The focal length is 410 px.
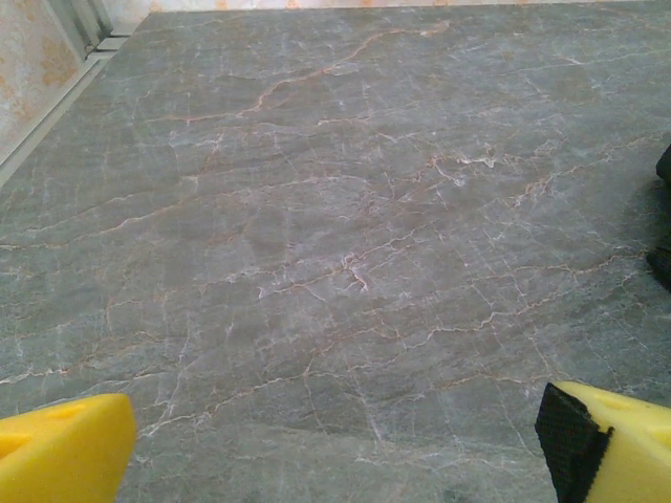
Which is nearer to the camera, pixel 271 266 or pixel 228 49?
pixel 271 266

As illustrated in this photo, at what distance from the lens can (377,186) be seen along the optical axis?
233 mm

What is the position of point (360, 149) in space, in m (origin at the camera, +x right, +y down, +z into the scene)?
(0.018, -0.064, 0.254)

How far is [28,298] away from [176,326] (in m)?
0.082

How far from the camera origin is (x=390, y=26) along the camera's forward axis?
35.2 centimetres

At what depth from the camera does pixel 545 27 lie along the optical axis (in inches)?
13.14

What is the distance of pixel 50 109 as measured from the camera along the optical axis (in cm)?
34.0

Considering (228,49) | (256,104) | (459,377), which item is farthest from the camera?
(228,49)

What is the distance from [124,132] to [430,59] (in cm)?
23.1

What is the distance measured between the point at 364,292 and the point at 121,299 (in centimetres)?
11.7

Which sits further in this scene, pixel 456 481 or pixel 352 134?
pixel 352 134

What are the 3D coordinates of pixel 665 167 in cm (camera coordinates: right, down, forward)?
(16.9, -4.3, 20.6)

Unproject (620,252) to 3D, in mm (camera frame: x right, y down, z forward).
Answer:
(138, 0, 195)

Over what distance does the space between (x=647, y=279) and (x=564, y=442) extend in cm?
14.0

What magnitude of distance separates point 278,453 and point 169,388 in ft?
0.176

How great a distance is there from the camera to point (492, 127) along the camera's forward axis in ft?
0.849

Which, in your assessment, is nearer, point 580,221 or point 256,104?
point 580,221

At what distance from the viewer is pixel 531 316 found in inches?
6.99

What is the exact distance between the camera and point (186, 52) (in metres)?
0.348

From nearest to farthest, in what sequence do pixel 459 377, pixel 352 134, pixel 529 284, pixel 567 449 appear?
pixel 567 449 < pixel 459 377 < pixel 529 284 < pixel 352 134

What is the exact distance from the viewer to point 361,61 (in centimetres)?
31.9

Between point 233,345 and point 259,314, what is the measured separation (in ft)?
0.058

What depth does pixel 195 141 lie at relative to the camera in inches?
10.64
